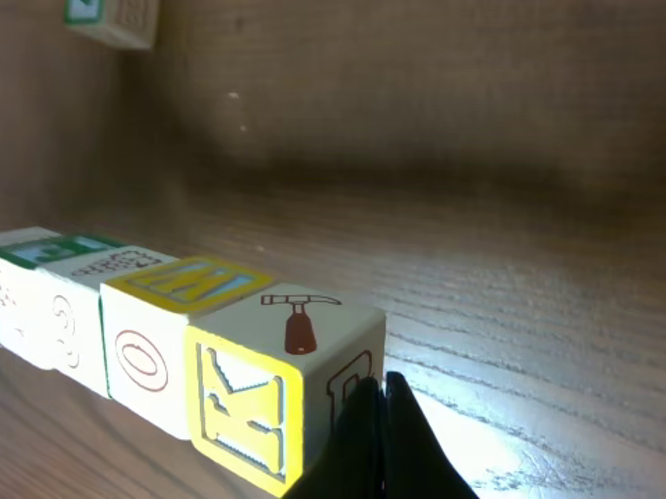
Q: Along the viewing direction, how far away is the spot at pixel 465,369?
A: The depth is 17.0 cm.
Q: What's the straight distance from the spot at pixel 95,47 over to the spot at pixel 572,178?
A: My estimate is 26.6 cm.
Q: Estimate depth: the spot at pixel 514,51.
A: Roughly 15.9 cm from the viewpoint.
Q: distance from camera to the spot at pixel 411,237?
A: Estimated at 18.0 cm.
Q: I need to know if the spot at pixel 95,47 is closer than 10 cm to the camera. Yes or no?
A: No.
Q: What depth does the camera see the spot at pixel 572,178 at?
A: Looks like 15.1 cm.
